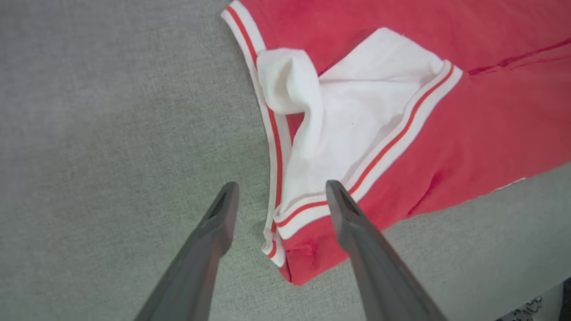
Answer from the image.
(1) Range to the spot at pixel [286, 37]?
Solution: 5.7 inches
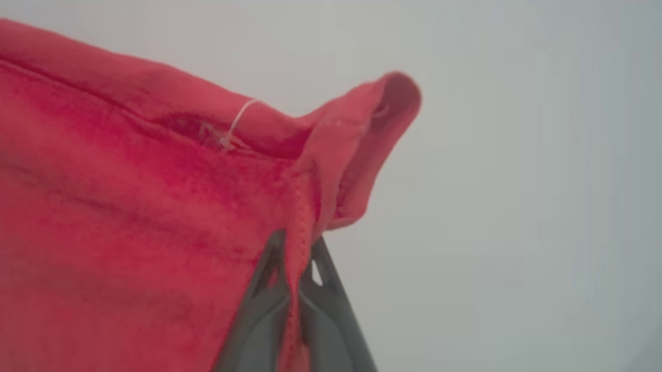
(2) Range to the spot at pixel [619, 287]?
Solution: 15.5 inches
